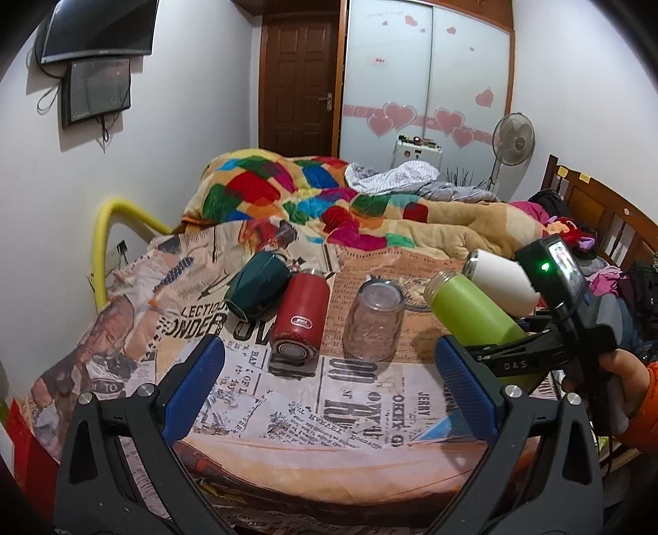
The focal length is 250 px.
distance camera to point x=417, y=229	28.2 in
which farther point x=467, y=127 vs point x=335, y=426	Point x=467, y=127
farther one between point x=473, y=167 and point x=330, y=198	Point x=473, y=167
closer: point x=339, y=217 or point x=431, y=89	Point x=339, y=217
